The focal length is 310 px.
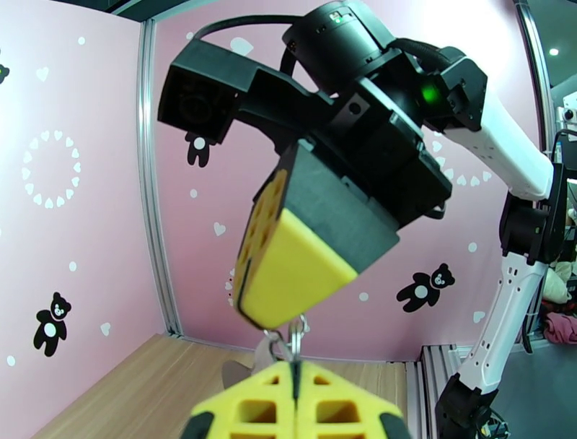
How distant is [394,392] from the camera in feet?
1.702

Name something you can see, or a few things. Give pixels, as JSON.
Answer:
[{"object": "keyring", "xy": [294, 341]}]

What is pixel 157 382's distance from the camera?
1.889ft

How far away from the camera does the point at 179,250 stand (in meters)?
0.812

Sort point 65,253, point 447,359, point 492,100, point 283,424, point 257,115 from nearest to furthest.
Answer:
point 283,424
point 257,115
point 492,100
point 65,253
point 447,359

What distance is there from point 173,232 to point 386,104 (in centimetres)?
78.8

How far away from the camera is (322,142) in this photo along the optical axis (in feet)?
0.434

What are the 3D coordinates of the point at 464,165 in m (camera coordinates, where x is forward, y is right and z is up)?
(0.574, 0.369, 0.131)

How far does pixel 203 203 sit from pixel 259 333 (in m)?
0.379

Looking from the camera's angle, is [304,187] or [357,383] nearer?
[304,187]

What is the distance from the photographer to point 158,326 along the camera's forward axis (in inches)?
32.24

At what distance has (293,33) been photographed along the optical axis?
0.157 m

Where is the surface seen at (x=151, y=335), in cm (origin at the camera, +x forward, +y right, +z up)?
(78.3, -42.9, -32.7)

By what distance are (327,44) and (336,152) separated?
7.6cm

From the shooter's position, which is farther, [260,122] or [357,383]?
[357,383]

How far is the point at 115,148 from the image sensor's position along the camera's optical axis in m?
0.676

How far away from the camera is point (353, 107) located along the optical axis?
13.1 centimetres

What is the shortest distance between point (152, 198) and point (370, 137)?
2.606 feet
